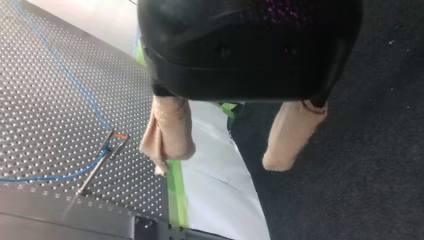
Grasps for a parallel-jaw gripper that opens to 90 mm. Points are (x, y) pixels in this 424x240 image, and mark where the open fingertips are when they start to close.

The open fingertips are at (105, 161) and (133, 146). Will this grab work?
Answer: No

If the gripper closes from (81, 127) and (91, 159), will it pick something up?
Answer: No

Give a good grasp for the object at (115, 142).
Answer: [[94, 141], [127, 147]]

